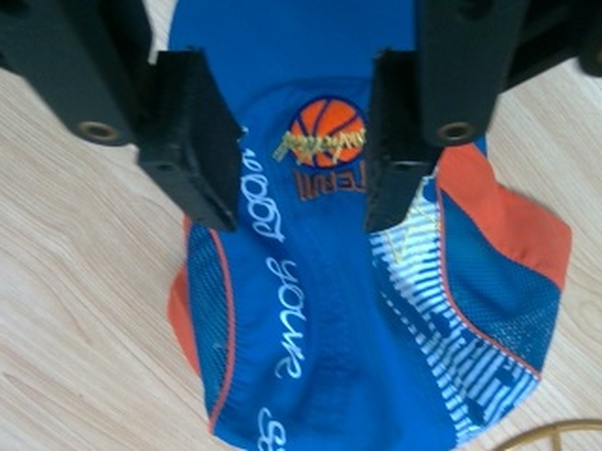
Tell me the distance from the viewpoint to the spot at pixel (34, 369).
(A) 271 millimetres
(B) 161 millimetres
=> A
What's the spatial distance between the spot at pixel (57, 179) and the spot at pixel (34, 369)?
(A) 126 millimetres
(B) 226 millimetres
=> A
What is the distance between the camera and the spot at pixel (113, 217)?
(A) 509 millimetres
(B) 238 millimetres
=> B
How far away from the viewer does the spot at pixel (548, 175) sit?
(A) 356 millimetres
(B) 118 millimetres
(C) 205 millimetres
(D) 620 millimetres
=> C
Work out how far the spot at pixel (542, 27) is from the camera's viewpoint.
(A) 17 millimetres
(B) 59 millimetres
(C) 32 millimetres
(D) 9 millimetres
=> B
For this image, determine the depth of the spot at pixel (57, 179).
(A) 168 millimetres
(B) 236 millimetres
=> B
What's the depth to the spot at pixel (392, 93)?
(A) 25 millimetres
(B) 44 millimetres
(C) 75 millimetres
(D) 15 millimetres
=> C
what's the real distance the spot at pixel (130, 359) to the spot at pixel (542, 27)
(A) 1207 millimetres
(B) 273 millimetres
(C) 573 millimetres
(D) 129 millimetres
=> B
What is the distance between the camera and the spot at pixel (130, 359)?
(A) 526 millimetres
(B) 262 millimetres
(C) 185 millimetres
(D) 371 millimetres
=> B
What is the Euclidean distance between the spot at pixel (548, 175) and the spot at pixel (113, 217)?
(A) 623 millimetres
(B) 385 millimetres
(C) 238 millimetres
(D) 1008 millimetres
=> C
